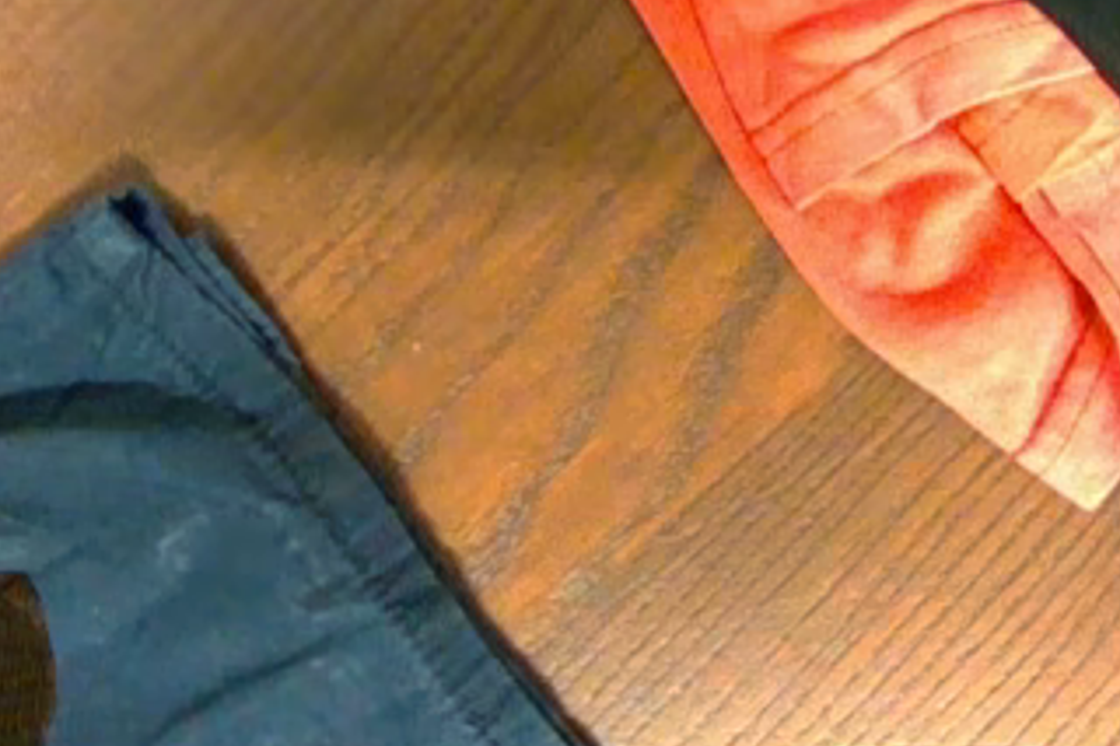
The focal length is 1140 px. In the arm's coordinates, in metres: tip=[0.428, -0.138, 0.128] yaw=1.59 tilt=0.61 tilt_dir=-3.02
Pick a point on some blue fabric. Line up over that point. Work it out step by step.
Blue fabric: at (302, 737)
Where the gripper would land: (651, 539)
Gap right in the image ≈ -0.071 m
Gap up in the image ≈ -0.040 m
Image right, in the arm's axes = (cos(yaw), sin(yaw)) = (cos(1.59), sin(1.59)) = (-0.019, 1.000)
Image up, in the arm's axes = (-sin(yaw), cos(yaw)) = (-1.000, -0.019)
Move = gap right × image right + gap up × image up = -0.071 × (-0.019, 1.000) + (-0.040) × (-1.000, -0.019) = (0.041, -0.070) m
New position = tip + move = (0.428, -0.138) + (0.041, -0.070) = (0.469, -0.208) m
Length of the move = √(0.041² + (-0.070)²) = 0.081 m
Lined up already (within 0.02 m)? 0.081 ≥ 0.02, so no
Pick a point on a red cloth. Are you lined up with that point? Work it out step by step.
Red cloth: at (915, 124)
Where the gripper would land: (651, 539)
Gap right in the image ≈ 0.051 m
Gap up in the image ≈ 0.078 m
Image right, in the arm's axes = (cos(yaw), sin(yaw)) = (cos(1.59), sin(1.59)) = (-0.019, 1.000)
Image up, in the arm's axes = (-sin(yaw), cos(yaw)) = (-1.000, -0.019)
Move = gap right × image right + gap up × image up = 0.051 × (-0.019, 1.000) + 0.078 × (-1.000, -0.019) = (-0.079, 0.050) m
New position = tip + move = (0.428, -0.138) + (-0.079, 0.050) = (0.349, -0.088) m
Length of the move = √((-0.079)² + 0.050²) = 0.093 m
Lined up (within 0.02 m)? 0.093 ≥ 0.02, so no
